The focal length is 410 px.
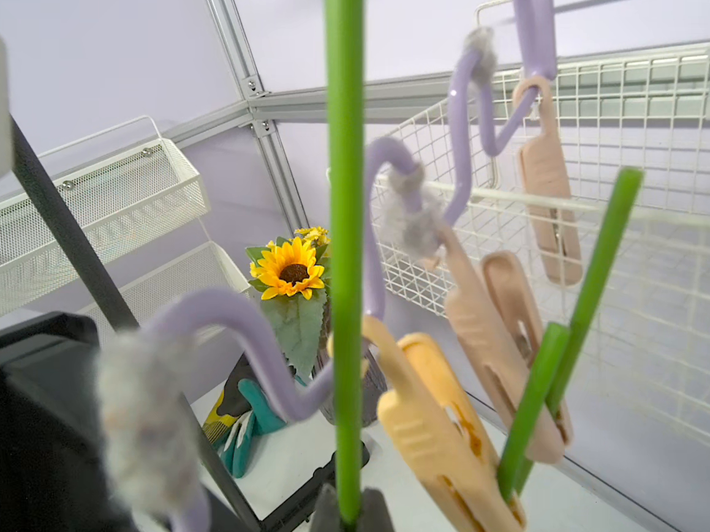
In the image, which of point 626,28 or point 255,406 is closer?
point 626,28

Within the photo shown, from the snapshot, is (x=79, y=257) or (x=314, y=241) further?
(x=314, y=241)

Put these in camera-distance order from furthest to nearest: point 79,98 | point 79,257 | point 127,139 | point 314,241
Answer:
1. point 127,139
2. point 79,98
3. point 314,241
4. point 79,257

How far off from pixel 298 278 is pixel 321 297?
0.038 metres

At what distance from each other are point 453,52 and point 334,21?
34.6 cm

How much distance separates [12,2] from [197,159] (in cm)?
27.6

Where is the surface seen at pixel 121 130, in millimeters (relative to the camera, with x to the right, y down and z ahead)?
(-347, -186, 611)

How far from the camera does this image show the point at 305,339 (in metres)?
0.406

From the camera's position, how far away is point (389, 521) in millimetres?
82

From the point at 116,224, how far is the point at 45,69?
0.232 metres

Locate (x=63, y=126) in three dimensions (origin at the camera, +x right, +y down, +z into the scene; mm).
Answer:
(-407, -180, 572)

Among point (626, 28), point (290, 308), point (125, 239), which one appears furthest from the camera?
point (125, 239)

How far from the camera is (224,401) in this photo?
664 millimetres

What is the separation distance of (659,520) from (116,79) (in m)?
0.826

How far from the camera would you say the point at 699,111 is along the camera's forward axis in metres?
0.222

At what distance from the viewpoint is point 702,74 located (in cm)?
21.3

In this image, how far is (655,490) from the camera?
15.59 inches

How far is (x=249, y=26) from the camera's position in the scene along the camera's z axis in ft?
2.038

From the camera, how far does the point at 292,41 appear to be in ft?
1.795

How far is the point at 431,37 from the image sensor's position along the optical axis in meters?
0.364

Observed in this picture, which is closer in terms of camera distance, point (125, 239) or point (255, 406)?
point (125, 239)

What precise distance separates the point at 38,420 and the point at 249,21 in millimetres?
645

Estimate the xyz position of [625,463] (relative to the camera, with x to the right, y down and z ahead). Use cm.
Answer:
(27.1, 18.5, 41.2)
